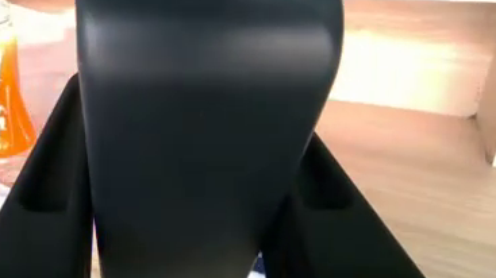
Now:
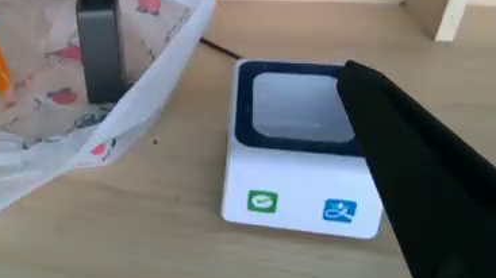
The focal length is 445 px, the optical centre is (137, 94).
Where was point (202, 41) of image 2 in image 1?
hidden
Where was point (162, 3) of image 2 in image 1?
hidden
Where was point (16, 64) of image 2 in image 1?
hidden
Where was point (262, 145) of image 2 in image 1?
hidden
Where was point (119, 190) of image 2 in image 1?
hidden
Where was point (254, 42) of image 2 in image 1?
hidden
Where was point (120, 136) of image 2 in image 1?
hidden
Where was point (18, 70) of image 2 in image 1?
hidden
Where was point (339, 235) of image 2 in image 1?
out of view
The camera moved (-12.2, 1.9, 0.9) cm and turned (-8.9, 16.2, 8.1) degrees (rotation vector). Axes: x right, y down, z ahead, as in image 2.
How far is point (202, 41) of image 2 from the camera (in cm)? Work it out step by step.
In image 1: hidden, so can't triangulate
Depth ≈ 53.7 cm
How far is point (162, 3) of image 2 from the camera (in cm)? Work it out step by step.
In image 1: hidden, so can't triangulate
Depth ≈ 46.0 cm
